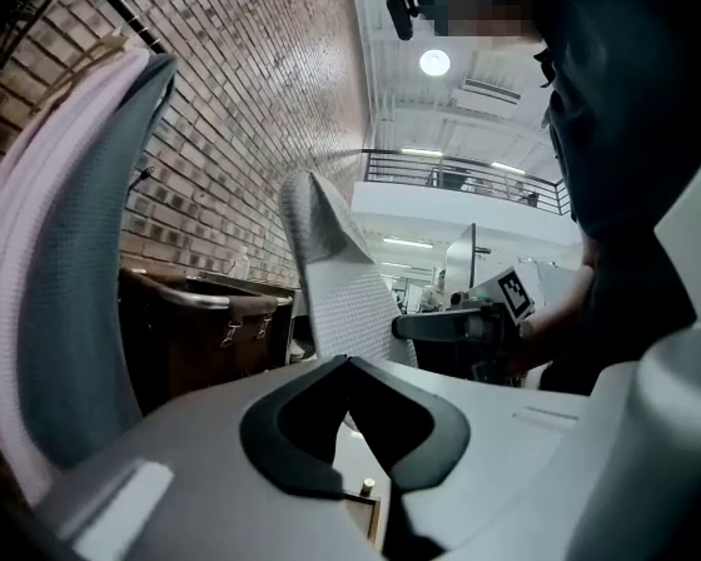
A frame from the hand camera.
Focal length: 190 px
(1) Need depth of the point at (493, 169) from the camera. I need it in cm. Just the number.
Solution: 294.4
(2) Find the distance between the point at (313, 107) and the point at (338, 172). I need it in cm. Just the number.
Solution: 98.2
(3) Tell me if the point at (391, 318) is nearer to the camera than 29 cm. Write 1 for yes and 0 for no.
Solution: 1
